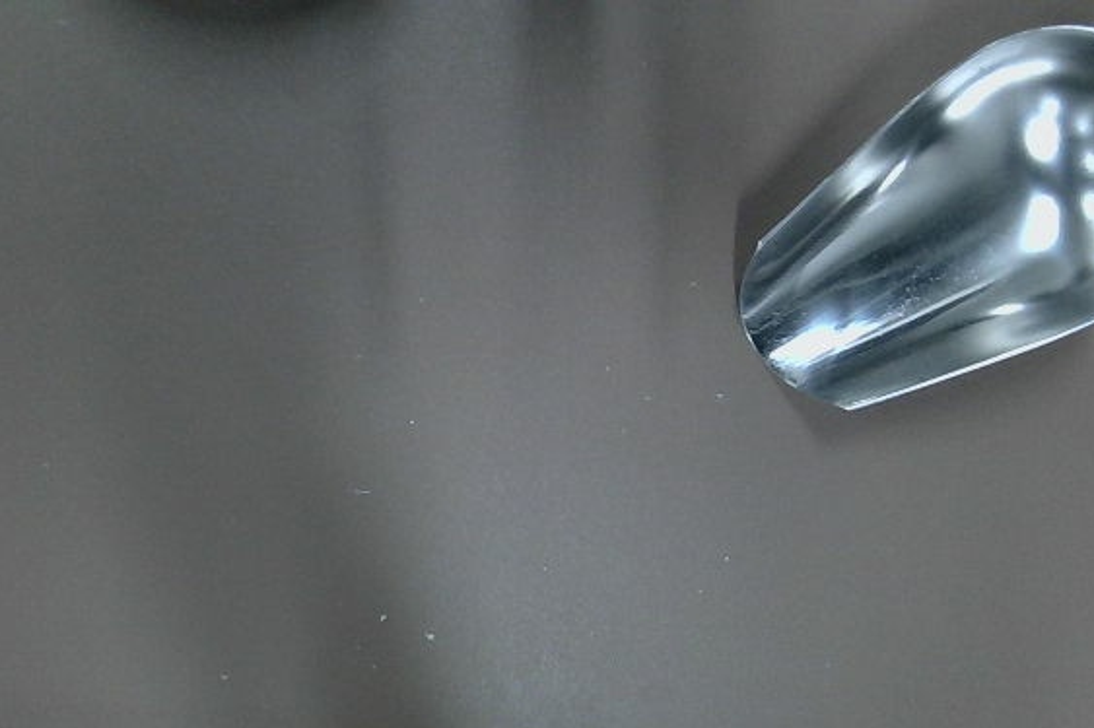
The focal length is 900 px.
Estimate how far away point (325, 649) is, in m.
0.350
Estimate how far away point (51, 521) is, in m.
0.334
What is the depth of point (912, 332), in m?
0.320
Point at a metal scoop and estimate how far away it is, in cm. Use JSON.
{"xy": [995, 222], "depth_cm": 31.2}
